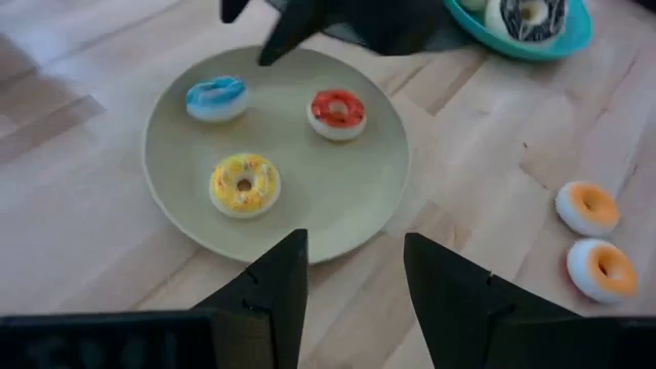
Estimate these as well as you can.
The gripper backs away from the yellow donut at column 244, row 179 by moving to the right.
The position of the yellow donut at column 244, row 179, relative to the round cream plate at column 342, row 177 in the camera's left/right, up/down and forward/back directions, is 8 centimetres left, 0 centimetres down and 2 centimetres back.
